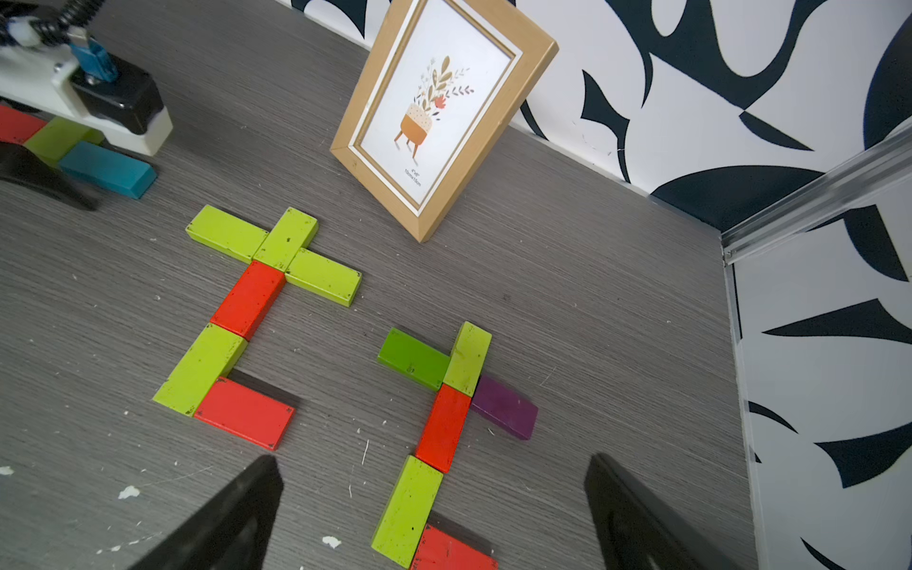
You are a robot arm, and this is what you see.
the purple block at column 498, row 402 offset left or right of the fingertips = 5.0 cm to the right
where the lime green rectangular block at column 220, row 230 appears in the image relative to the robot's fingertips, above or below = above
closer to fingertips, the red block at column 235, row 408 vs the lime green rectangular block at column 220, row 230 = the red block
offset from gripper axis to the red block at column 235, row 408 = 14.9 cm to the left, then 8.9 cm down
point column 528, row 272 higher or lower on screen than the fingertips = higher
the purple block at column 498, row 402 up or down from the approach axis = down
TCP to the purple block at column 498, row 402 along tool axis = 14.6 cm
